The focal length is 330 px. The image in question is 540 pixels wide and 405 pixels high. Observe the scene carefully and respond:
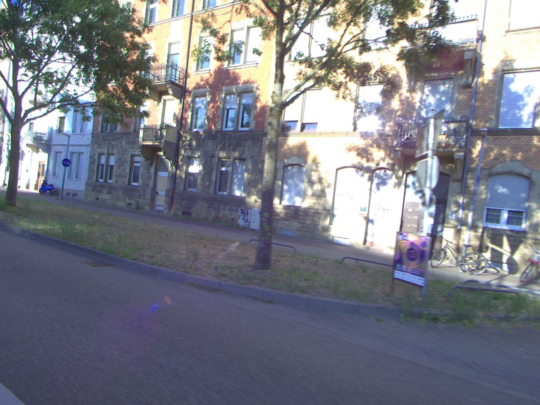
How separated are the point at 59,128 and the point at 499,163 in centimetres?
3109

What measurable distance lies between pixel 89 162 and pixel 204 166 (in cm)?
1167

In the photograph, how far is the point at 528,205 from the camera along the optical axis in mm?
11689

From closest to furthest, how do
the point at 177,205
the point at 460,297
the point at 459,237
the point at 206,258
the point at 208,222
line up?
the point at 460,297 → the point at 206,258 → the point at 459,237 → the point at 208,222 → the point at 177,205

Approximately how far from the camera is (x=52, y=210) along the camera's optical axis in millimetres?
15427

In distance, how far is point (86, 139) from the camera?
84.9ft

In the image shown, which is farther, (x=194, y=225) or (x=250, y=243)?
(x=194, y=225)

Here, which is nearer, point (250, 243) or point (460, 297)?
point (460, 297)

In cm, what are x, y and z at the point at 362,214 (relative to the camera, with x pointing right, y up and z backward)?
(405, -51, -1454)

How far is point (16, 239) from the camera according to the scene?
838 cm

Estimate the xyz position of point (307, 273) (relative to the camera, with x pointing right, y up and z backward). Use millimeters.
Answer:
(825, -1521, -7338)

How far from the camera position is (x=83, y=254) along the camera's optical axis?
7.50 meters

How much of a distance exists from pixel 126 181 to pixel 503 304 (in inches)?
879

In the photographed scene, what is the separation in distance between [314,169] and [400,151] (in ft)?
13.7

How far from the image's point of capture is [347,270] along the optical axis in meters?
8.67

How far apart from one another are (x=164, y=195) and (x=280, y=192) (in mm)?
8286

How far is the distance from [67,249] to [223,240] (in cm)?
521

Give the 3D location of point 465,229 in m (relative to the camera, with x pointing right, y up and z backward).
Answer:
(7.35, -0.98, -12.44)

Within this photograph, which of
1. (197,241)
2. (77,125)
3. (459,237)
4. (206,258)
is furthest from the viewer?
(77,125)

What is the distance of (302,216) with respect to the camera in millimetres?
15922

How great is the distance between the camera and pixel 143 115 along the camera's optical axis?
657 inches

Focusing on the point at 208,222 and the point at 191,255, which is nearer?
the point at 191,255

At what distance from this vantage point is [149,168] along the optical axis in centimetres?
2199
